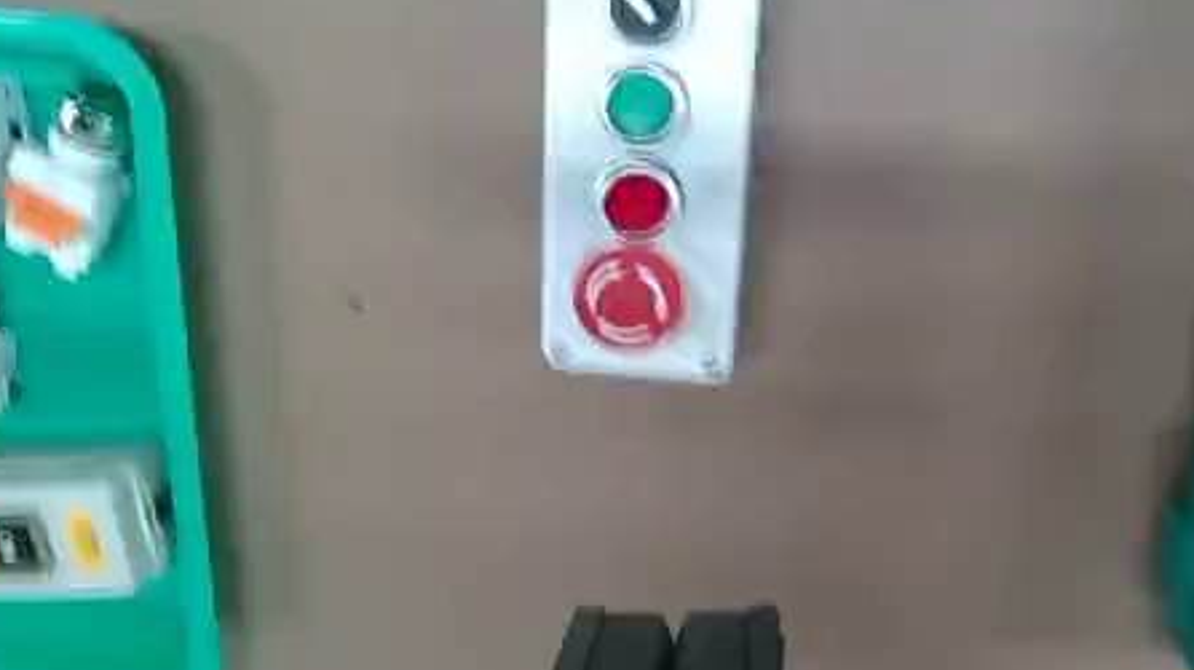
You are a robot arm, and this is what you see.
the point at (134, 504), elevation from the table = 1.4 in
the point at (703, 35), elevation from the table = 2.8 in
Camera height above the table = 16.9 in
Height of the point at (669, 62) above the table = 2.8 in
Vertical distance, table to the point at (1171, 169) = 0.0 in
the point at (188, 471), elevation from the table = 1.0 in
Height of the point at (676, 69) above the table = 2.8 in
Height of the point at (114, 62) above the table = 1.1 in
